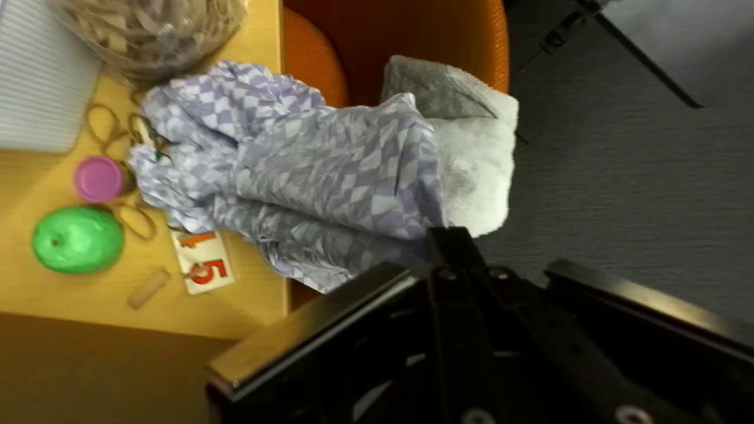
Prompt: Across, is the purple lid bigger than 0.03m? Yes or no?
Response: Yes

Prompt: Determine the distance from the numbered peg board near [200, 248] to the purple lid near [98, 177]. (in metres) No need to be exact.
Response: 0.13m

